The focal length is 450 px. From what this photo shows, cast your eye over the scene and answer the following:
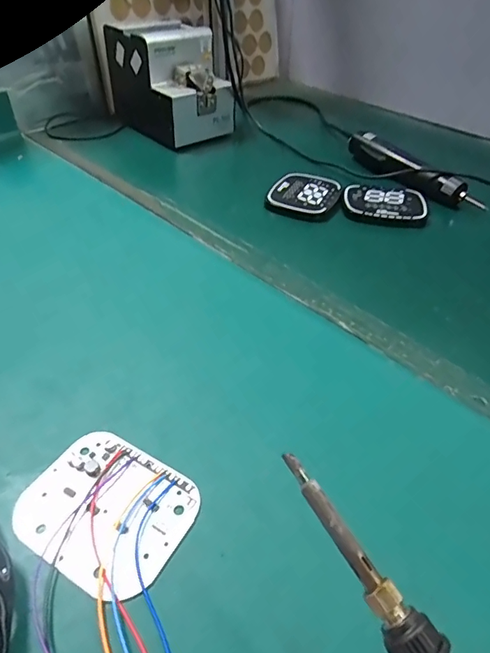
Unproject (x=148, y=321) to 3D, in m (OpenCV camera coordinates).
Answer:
(-0.091, -0.004, 0.424)

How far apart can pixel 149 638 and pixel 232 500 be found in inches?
3.34

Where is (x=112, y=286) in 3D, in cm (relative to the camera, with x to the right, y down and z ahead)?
(-13.5, -4.1, 45.8)

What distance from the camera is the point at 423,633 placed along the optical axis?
0.165 meters

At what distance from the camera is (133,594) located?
247 millimetres

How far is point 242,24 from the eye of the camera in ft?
3.069

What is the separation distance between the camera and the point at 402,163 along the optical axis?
2.154ft

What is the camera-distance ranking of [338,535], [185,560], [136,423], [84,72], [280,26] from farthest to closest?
[280,26] → [84,72] → [136,423] → [185,560] → [338,535]

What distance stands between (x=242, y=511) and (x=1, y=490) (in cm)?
15.6

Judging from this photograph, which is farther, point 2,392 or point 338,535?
point 2,392

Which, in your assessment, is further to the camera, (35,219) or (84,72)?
(84,72)

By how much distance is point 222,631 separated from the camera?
0.237 m

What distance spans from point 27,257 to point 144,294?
0.511 feet

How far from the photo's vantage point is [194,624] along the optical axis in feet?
0.783

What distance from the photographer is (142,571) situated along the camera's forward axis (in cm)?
25.6

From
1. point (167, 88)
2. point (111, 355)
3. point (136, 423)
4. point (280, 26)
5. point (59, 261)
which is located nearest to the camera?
point (136, 423)

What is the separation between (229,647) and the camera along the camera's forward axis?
23.2 cm

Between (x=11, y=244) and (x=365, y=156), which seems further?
(x=365, y=156)

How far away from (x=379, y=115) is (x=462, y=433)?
2.336ft

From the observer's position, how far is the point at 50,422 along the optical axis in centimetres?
33.3

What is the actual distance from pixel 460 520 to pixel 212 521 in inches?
8.71

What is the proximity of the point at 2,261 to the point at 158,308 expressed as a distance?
0.198m

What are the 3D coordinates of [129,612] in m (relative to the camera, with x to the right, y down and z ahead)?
(-0.062, 0.153, 0.241)
